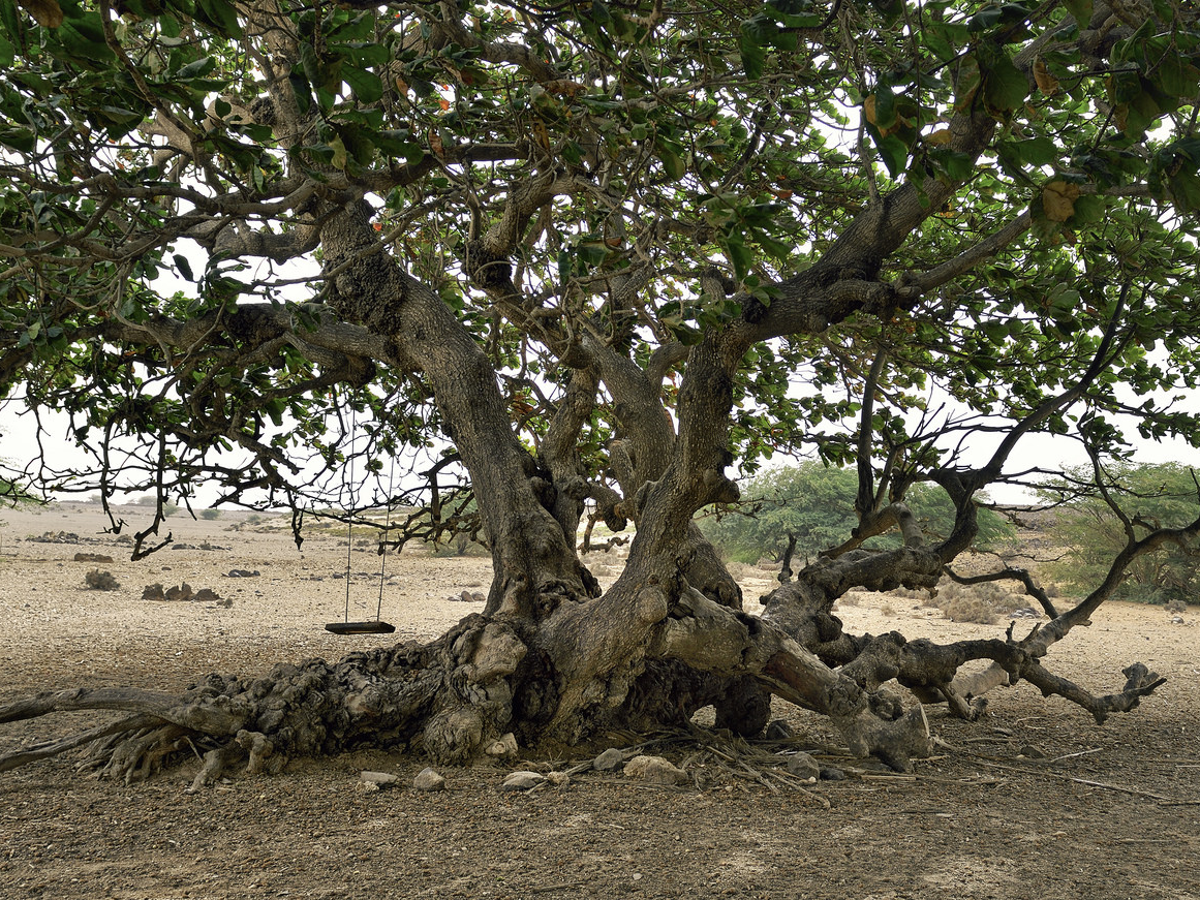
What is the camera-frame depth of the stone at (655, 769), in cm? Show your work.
Opposite edges: (622, 768), (690, 778)
Physical span across the view ≈ 28.8 cm
Span in pixels = √((690 - 622)² + (778 - 768)²) = 69 px
Focal length ≈ 990 px
Distance = focal length × physical span / span in pixels = 990 × 28.8 / 69 = 413.2 cm
